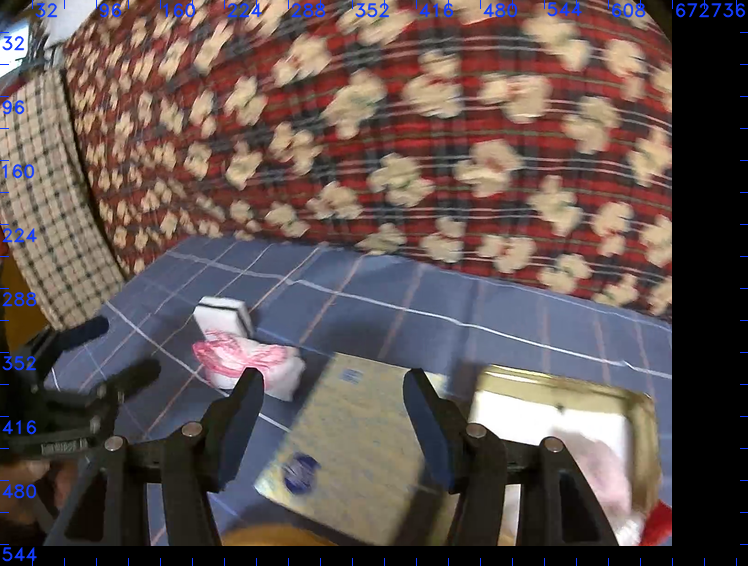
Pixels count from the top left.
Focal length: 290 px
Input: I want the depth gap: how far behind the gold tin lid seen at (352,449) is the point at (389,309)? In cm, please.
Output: roughly 18.1 centimetres
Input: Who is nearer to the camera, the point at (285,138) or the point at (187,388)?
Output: the point at (187,388)
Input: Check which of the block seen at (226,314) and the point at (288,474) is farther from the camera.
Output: the block seen at (226,314)
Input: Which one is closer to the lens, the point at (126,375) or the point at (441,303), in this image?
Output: the point at (126,375)
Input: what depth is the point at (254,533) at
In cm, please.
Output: roughly 11.6 centimetres
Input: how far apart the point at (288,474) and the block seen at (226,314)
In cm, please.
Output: roughly 17.2 centimetres
